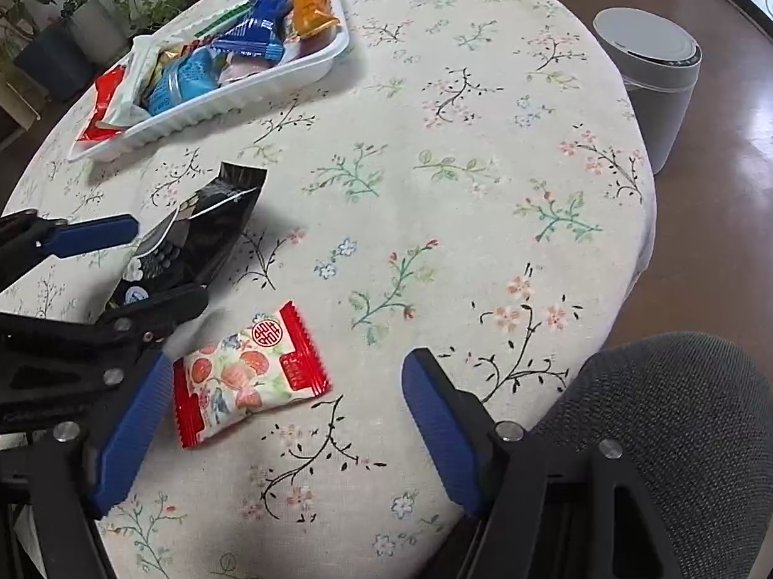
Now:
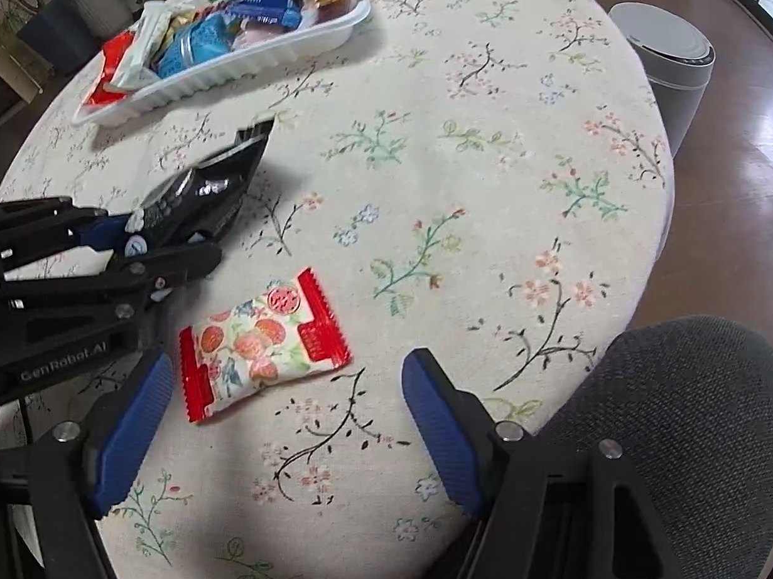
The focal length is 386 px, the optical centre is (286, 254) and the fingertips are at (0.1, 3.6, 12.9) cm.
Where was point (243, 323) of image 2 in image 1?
[229, 356]
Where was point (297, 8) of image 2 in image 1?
[280, 41]
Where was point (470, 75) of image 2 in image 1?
[446, 102]
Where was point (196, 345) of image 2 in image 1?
[188, 376]
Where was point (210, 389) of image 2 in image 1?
[200, 417]
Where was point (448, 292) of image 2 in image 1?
[421, 322]
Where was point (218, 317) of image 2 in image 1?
[206, 350]
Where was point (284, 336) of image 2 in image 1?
[267, 367]
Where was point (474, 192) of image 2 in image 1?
[448, 222]
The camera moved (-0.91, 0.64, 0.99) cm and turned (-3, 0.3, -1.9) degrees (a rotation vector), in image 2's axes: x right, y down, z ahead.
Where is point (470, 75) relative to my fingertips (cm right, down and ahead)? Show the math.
In image 1: (446, 102)
Lens distortion: too large to triangulate
Estimated depth ≈ 18.7 cm
Right of the camera ≈ 10.6 cm
Down from the camera ≈ -10.3 cm
Offset = (right, down, depth) - fingertips = (10.6, -10.3, 18.7) - (0.1, 3.6, 12.9) = (10.5, -13.9, 5.8) cm
Between the fingers? no
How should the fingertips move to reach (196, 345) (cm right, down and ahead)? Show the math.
In image 1: (188, 376)
Lens distortion: too large to triangulate
Estimated depth ≈ 15.8 cm
Right of the camera ≈ -3.8 cm
Down from the camera ≈ 3.9 cm
Offset = (right, down, depth) - fingertips = (-3.8, 3.9, 15.8) - (0.1, 3.6, 12.9) = (-3.9, 0.3, 2.9) cm
Between the fingers? no
